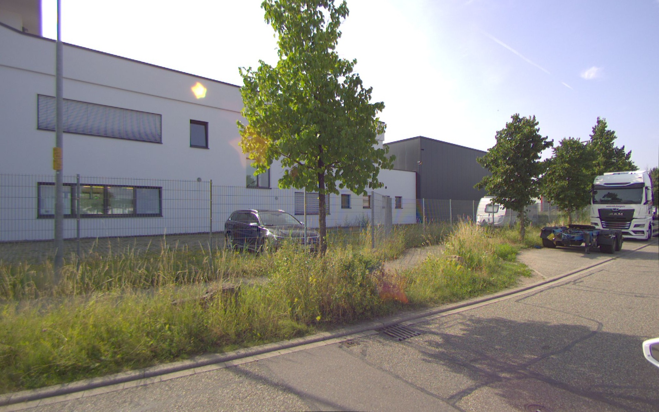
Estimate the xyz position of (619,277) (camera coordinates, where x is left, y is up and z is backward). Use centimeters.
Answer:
(-684, -159, -804)

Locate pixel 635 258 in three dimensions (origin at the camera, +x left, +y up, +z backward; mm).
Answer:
(-10274, -1606, -11448)

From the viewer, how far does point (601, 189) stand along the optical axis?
19.5 metres

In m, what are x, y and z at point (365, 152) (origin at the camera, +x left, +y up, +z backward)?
(-0.56, 0.90, -5.69)

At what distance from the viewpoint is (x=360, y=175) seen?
5218 millimetres

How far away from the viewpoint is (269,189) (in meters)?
23.1

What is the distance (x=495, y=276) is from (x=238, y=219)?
6.19 m

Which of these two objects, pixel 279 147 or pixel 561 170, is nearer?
pixel 279 147

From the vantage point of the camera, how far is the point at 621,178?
18.9m

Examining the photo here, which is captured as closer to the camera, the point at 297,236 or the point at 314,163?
the point at 314,163

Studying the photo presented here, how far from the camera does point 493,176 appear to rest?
51.0ft

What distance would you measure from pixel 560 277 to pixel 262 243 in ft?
24.5

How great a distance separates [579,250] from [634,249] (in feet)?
8.78

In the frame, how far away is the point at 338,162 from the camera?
19.3 ft

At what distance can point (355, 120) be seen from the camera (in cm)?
538

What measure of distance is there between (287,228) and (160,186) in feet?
42.3

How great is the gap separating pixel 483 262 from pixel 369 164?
462cm

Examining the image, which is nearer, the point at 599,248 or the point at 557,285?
the point at 557,285

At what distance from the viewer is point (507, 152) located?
14581mm

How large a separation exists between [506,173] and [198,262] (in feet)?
44.2

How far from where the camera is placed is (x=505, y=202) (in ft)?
50.6

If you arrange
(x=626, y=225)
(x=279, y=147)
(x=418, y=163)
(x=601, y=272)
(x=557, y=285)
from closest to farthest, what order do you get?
(x=279, y=147) → (x=557, y=285) → (x=601, y=272) → (x=626, y=225) → (x=418, y=163)

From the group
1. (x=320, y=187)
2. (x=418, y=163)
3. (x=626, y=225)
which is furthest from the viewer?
(x=418, y=163)
